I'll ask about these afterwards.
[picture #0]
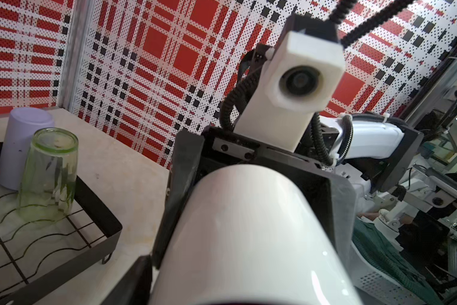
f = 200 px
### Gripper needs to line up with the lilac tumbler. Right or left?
left

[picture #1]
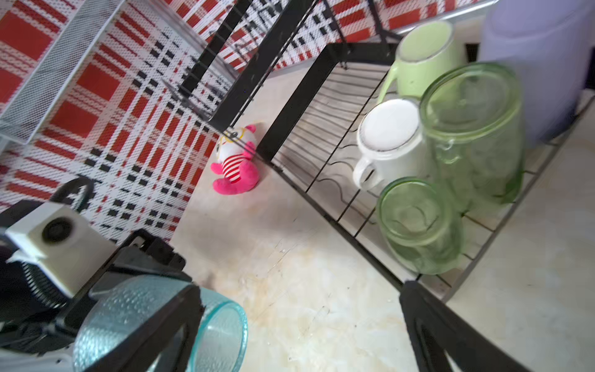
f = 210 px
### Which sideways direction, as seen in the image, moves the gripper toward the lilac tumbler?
right

